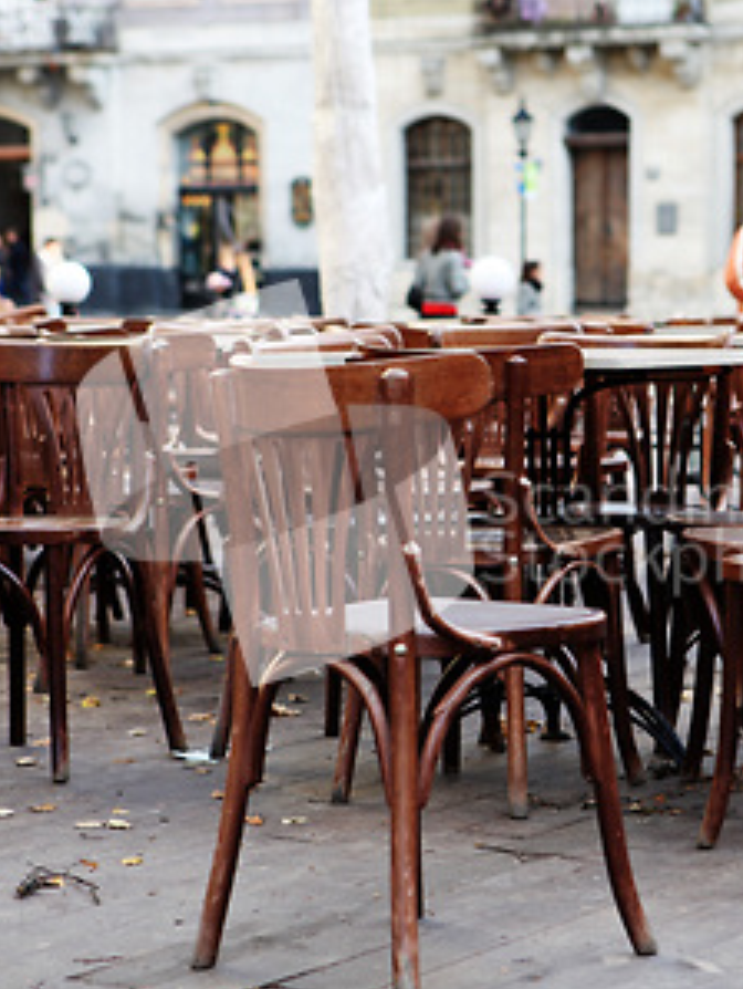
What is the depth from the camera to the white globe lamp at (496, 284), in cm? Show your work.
Edge pixels: (493, 254), (493, 314)
Real size across the line of sight: about 26.0 cm
Size in the image = 314 - 254 = 60 px
Focal length: about 2530 px
Depth = focal length * real size / size in the image = 2530 * 26.0 / 60 = 1096.3 cm
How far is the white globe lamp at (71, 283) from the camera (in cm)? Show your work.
Edge pixels: (44, 282), (92, 282)
Real size across the line of sight: about 22.4 cm
Size in the image = 92 - 44 = 48 px
Depth = focal length * real size / size in the image = 2530 * 22.4 / 48 = 1180.7 cm
